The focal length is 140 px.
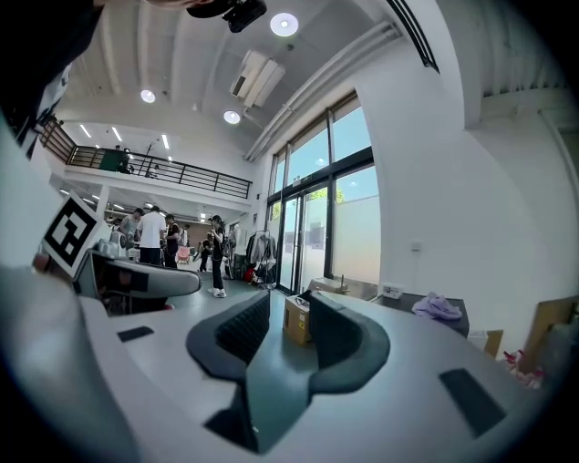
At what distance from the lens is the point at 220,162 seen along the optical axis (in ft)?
13.823

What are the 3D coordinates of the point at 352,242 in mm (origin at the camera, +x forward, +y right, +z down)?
(1945, 939, 175)

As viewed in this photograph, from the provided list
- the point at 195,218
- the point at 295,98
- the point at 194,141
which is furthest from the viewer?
the point at 195,218

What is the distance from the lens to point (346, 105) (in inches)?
86.10

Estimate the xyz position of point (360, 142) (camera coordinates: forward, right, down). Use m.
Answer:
(1.918, 1.213, -1.500)

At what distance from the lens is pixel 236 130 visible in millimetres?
4385

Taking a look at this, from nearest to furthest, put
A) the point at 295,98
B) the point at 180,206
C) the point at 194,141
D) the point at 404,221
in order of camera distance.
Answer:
the point at 404,221 < the point at 295,98 < the point at 194,141 < the point at 180,206

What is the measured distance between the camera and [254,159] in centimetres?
502.6

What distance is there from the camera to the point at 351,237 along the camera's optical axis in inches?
77.94

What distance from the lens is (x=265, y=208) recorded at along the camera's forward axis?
176.46 inches

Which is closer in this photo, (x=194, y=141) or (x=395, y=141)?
(x=395, y=141)

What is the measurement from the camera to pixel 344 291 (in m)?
1.547

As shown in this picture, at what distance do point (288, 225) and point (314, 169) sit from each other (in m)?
1.465

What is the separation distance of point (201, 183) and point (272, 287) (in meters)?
3.895

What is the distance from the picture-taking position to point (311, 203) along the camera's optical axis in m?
2.868

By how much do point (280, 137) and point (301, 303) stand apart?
4.402 meters

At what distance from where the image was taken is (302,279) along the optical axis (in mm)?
2791

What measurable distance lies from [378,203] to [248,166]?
477.3 centimetres

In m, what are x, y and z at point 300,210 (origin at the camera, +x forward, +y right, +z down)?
(3.098, 0.250, -0.469)

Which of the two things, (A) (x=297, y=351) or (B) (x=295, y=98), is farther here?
(B) (x=295, y=98)

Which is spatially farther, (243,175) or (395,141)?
(243,175)

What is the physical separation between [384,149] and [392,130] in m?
0.281

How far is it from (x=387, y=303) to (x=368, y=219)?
1351 millimetres
